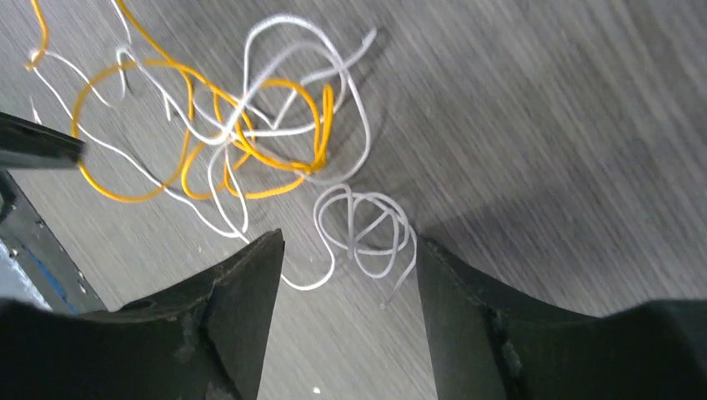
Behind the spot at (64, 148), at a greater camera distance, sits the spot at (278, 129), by 1.8 inches.
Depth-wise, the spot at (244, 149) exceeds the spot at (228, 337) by 3.4 inches.
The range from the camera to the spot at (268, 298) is 4.9 inches.
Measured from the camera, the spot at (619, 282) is 4.8 inches away.
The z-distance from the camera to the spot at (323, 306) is 7.6 inches.
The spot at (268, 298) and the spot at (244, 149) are 3.1 inches apart.
